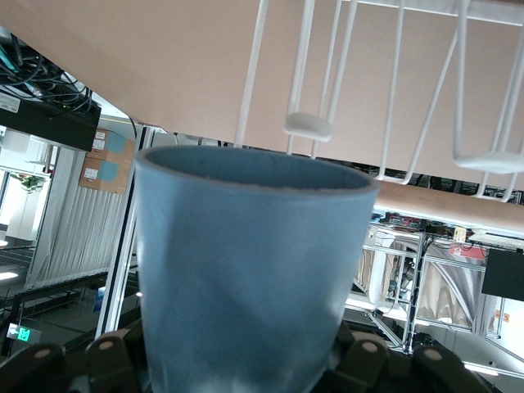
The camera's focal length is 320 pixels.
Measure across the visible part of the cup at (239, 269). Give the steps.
Physical span ≈ 6.4 cm
Edge pixels: (138, 269), (355, 269)
Span in pixels = 355 − 138 = 217 px
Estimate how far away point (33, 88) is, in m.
0.581
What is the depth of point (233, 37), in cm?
36.3
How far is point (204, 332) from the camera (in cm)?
8.7
